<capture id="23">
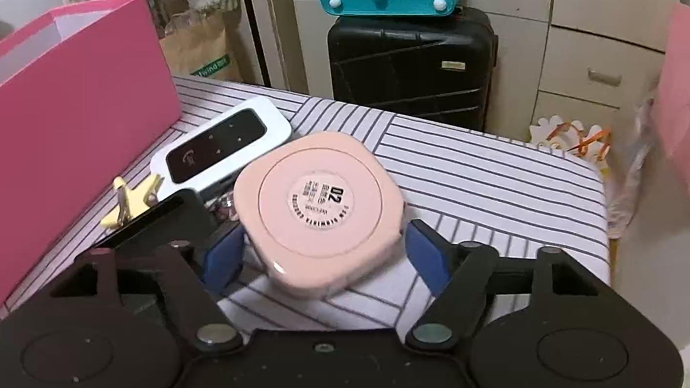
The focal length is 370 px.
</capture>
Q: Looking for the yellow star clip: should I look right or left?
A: Left.
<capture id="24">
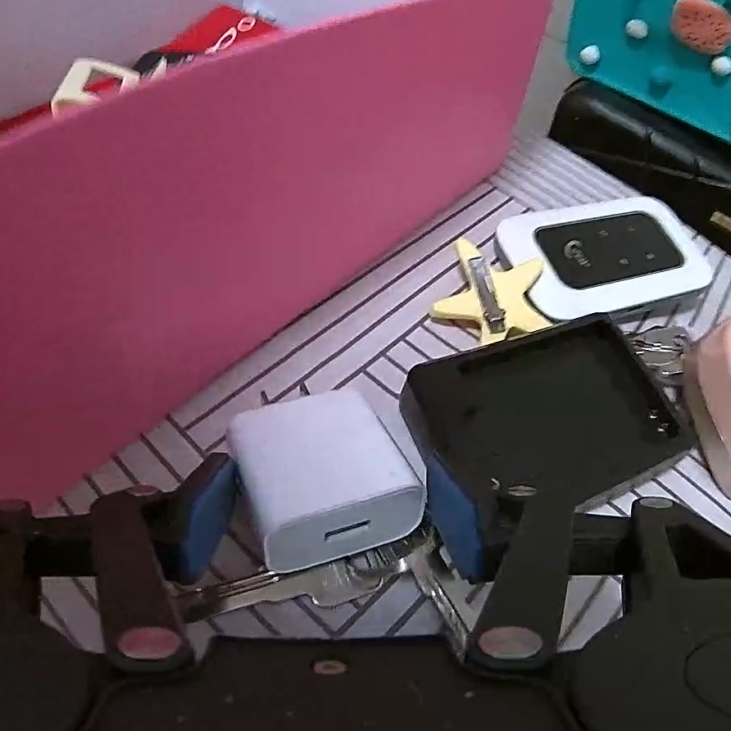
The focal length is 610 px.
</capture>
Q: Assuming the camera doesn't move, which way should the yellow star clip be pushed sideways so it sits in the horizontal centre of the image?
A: Left.
